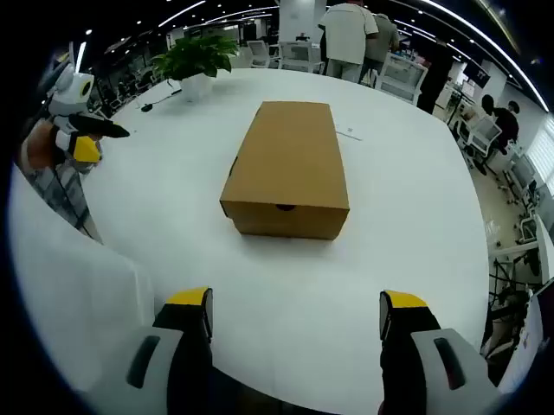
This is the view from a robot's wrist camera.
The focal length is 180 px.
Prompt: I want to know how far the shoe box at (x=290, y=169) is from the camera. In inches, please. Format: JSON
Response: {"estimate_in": 9.3}

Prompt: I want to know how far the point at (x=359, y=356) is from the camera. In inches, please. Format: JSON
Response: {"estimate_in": 7.1}

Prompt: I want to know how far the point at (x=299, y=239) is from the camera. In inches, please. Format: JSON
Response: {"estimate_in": 11.2}

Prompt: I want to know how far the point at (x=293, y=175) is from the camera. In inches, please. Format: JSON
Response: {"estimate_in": 9.1}

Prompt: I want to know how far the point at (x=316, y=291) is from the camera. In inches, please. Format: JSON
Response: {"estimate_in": 9.4}

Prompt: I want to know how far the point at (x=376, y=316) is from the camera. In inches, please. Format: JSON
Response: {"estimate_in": 8.4}

